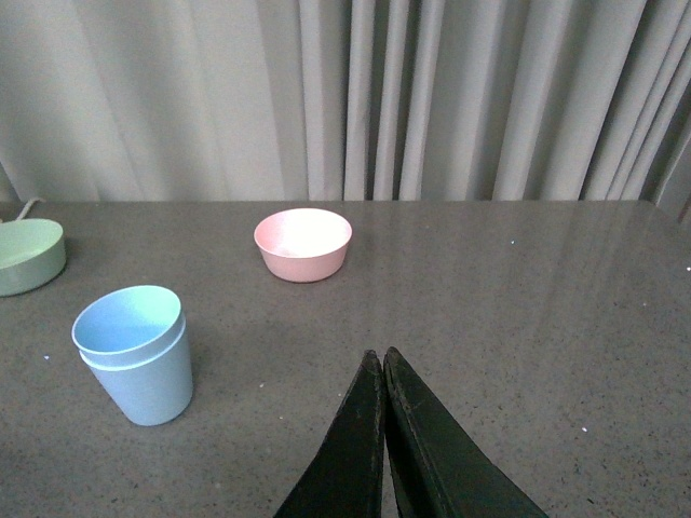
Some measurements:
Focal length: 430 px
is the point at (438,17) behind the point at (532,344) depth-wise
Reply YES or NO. YES.
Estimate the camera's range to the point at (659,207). 69.4 centimeters.
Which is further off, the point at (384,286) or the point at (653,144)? The point at (653,144).
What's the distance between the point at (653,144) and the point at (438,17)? 37.7 centimeters.
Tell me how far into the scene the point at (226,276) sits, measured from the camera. 53.1 centimeters.
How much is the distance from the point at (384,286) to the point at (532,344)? 17.3 centimeters.
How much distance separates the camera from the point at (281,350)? 42.4 centimeters.
